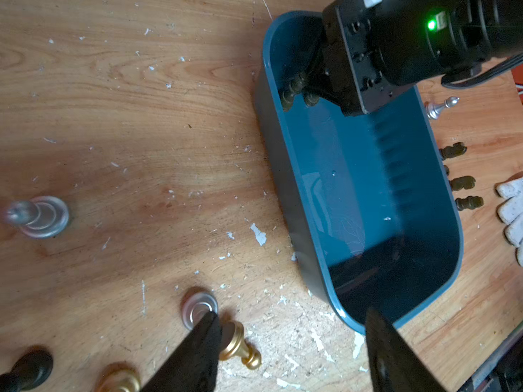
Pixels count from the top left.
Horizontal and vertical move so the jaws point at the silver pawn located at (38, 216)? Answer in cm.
Slide 14.1 centimeters to the left and 1.3 centimeters up.

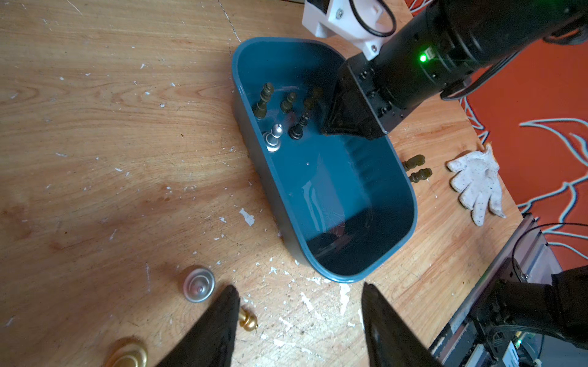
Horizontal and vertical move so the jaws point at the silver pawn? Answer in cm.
Slide 2.7 centimeters to the left and 2.3 centimeters up.

